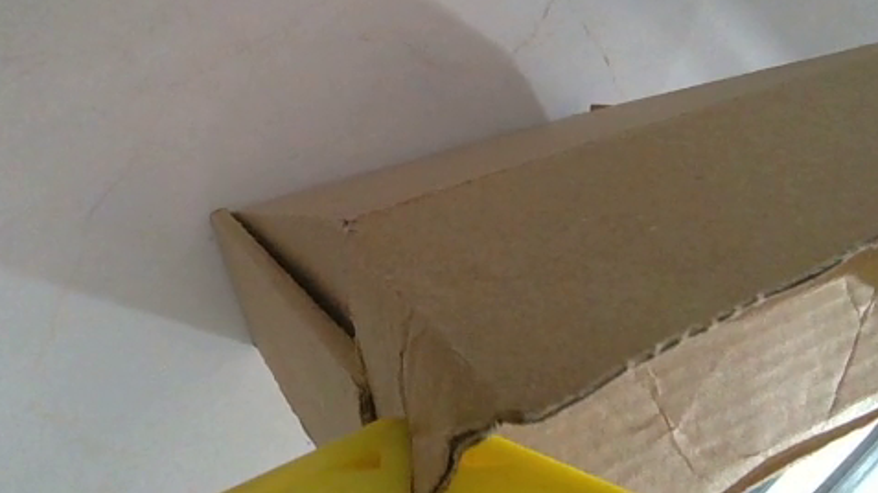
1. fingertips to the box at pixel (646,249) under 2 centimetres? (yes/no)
no
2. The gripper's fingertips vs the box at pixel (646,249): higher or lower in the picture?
lower
